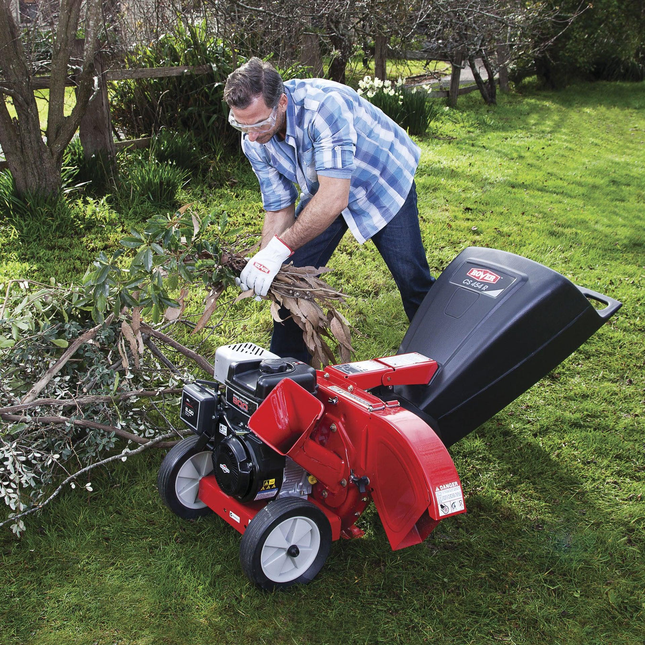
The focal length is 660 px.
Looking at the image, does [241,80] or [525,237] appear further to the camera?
[525,237]

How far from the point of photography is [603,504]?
2.75 metres

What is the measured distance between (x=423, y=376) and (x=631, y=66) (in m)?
13.4

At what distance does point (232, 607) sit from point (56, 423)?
3.50ft

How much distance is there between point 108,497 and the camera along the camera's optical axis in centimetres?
268

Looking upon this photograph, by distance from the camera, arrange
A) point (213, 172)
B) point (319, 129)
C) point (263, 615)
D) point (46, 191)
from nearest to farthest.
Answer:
point (263, 615) → point (319, 129) → point (46, 191) → point (213, 172)

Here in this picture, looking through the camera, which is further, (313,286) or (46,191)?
(46,191)

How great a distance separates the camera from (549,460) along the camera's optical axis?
9.88 ft

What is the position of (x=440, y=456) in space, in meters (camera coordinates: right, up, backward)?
(0.35, -0.40, -1.98)

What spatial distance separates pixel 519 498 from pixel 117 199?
3.88 m

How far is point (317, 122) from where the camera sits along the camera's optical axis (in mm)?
2574

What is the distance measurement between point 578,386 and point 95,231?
3459 millimetres

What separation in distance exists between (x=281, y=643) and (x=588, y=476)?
1591 millimetres

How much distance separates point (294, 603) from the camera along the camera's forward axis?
2.17 metres

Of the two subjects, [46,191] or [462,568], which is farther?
[46,191]

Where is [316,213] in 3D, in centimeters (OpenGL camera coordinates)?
(-2, 43, -262)

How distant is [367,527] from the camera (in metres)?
2.54

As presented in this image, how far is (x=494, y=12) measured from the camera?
949 cm

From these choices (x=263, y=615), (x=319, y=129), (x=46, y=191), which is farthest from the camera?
(x=46, y=191)

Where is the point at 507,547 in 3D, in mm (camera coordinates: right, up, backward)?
(697, -849, -2498)

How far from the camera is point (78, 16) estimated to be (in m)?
4.77

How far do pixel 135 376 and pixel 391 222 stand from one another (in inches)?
54.6

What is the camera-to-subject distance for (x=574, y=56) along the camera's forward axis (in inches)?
474
